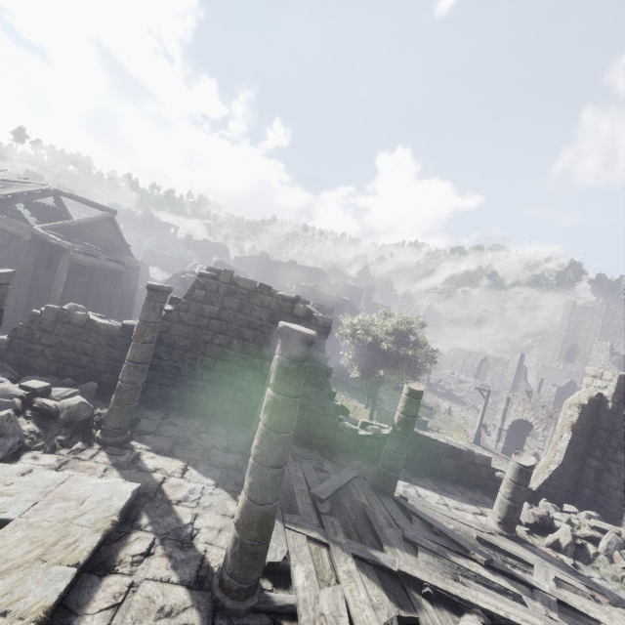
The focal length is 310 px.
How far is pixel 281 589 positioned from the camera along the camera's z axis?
16.0ft

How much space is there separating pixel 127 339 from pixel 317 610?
29.0 ft

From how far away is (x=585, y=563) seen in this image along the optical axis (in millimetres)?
8320

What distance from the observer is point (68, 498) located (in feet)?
16.7

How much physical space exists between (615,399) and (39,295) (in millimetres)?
27740

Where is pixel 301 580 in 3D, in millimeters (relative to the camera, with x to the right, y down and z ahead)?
(-176, 4192, 4887)

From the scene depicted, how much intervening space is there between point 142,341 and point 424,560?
7626 millimetres

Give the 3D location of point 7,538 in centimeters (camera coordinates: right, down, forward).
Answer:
(-399, 296, 409)

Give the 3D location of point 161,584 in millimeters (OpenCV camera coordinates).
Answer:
(-2110, 3804, 4371)

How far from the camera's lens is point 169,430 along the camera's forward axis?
8812mm

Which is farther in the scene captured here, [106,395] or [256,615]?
[106,395]

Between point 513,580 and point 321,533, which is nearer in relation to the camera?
point 321,533

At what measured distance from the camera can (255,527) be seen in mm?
4316

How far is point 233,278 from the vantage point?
1041 cm

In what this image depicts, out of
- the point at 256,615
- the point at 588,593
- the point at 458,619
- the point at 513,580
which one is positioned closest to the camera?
the point at 256,615

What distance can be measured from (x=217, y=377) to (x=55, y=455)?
4.49 metres

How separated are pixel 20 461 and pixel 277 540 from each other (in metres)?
5.24

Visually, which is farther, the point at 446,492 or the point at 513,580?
the point at 446,492

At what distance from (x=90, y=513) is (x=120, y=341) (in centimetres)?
621

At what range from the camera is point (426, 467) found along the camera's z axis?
11.1m

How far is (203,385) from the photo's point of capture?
10.3 meters

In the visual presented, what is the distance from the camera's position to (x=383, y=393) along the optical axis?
3497 cm

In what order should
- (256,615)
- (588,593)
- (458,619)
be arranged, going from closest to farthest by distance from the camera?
(256,615) < (458,619) < (588,593)
